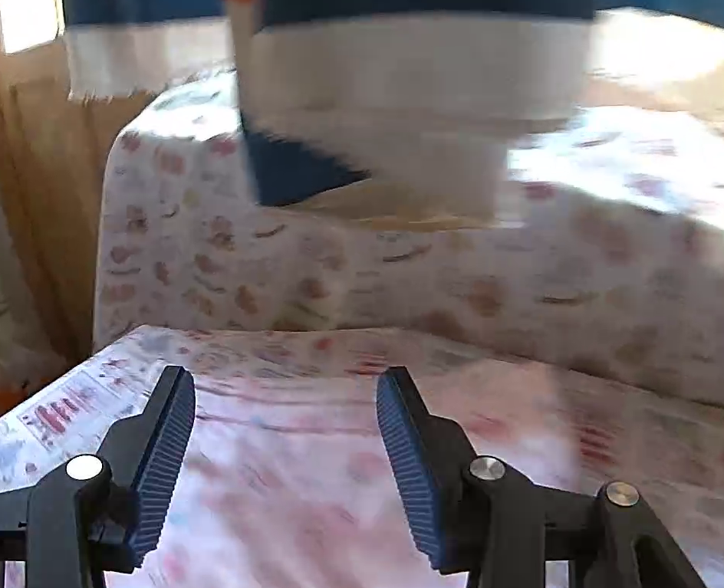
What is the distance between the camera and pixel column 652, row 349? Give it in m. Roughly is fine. 0.29 m
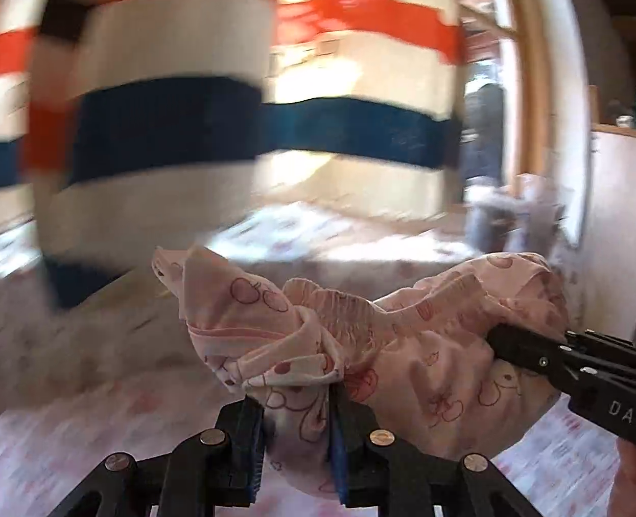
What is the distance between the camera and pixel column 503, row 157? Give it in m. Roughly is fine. 0.74 m
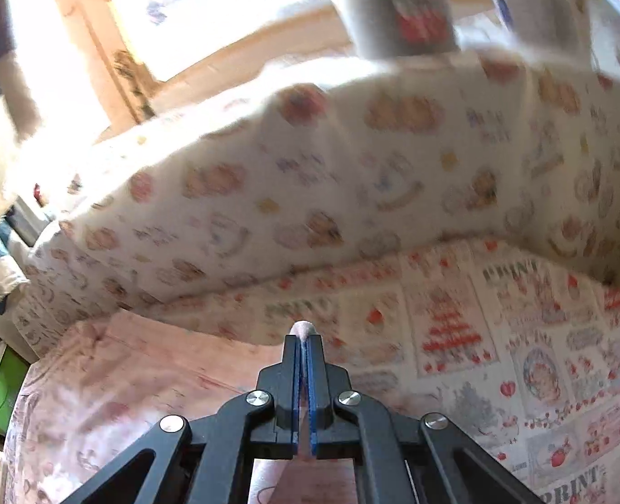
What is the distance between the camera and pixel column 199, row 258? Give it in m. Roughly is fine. 0.23 m
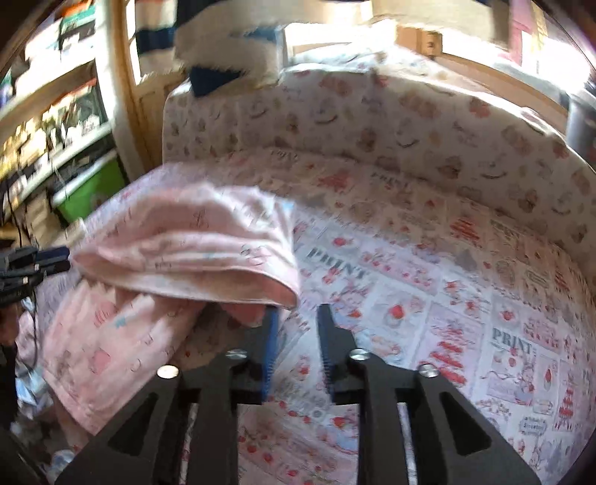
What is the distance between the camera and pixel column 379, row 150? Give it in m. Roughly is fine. 0.29 m
